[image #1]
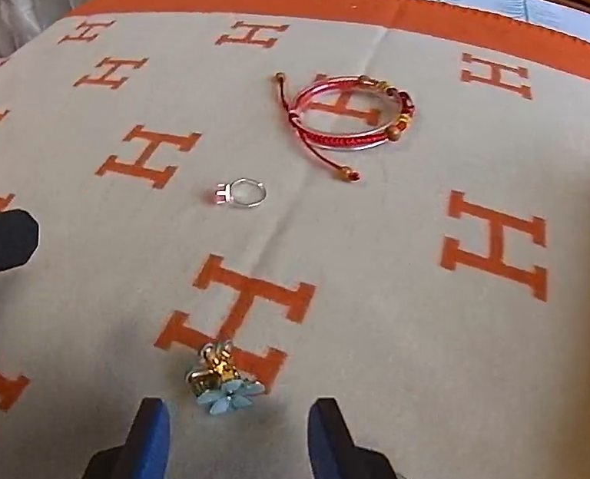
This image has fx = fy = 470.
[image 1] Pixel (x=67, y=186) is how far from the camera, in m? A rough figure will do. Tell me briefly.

The range from the camera to pixel (x=67, y=186) is 0.22 meters.

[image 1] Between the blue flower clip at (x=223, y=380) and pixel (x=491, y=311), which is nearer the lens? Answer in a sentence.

Of the two, pixel (x=491, y=311) and the blue flower clip at (x=223, y=380), the one nearest the camera is the blue flower clip at (x=223, y=380).

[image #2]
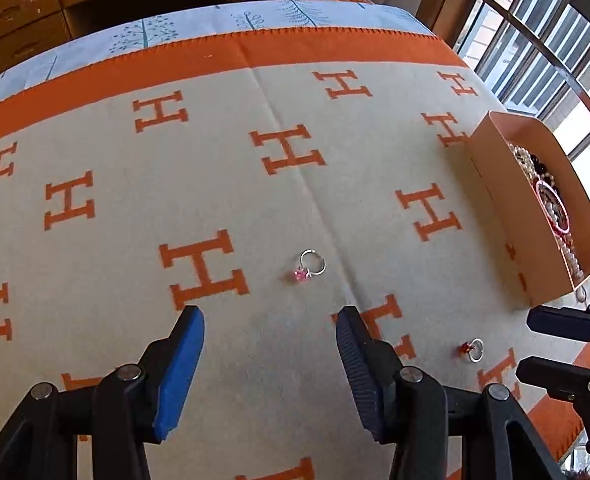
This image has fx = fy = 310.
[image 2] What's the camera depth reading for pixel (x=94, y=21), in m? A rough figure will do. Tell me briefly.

The z-distance from the camera to pixel (x=94, y=21) is 0.60 meters.

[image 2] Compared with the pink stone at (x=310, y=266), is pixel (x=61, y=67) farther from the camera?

Yes.

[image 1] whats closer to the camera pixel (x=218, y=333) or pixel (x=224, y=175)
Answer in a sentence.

Measured from the camera, the closer of pixel (x=218, y=333) and pixel (x=224, y=175) is pixel (x=218, y=333).

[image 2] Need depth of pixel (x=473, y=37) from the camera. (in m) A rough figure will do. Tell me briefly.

In camera coordinates, pixel (x=473, y=37) has a depth of 0.69 meters.

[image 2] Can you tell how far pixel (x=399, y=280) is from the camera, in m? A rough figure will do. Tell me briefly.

The z-distance from the camera to pixel (x=399, y=280) is 0.20 meters.

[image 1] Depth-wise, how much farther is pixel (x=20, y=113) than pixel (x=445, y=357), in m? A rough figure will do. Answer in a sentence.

With pixel (x=445, y=357) set to zero depth, pixel (x=20, y=113) sits at 0.14 meters.

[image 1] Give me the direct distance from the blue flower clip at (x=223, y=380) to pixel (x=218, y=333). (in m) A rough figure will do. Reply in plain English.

Straight-line distance, the blue flower clip at (x=223, y=380) to pixel (x=218, y=333): 0.03 meters.

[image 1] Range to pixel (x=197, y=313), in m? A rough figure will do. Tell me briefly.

Looking through the camera, pixel (x=197, y=313) is about 0.17 meters away.

